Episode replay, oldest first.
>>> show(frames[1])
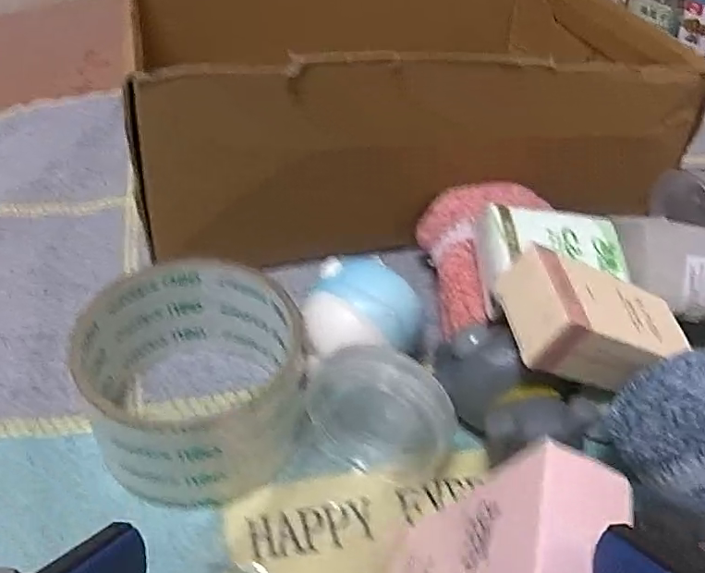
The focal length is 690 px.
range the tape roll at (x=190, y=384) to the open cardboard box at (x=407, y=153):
135 mm
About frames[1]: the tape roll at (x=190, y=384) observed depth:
271 mm
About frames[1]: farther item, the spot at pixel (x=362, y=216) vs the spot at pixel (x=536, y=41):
the spot at pixel (x=536, y=41)
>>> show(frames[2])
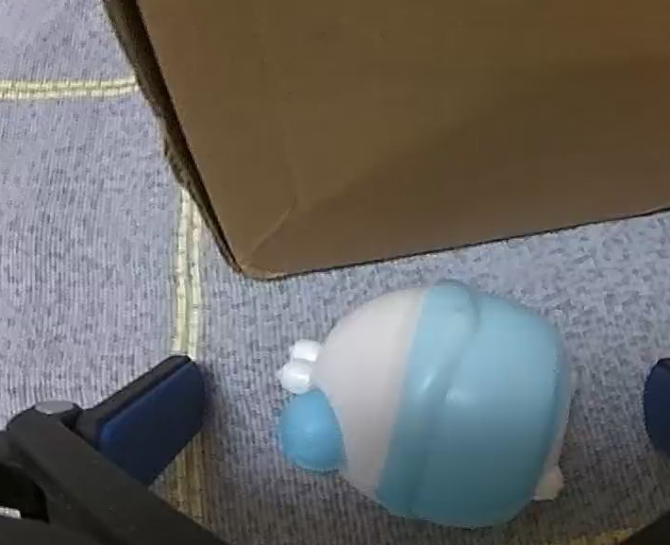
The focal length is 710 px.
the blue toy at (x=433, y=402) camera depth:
111 mm
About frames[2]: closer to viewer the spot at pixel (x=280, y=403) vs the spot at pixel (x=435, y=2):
the spot at pixel (x=435, y=2)
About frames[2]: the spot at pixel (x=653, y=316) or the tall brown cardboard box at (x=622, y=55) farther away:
the spot at pixel (x=653, y=316)
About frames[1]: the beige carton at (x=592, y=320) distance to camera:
217 mm
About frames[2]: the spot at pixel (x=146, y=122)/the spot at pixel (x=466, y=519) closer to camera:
the spot at pixel (x=466, y=519)
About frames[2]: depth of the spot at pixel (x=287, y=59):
108 mm
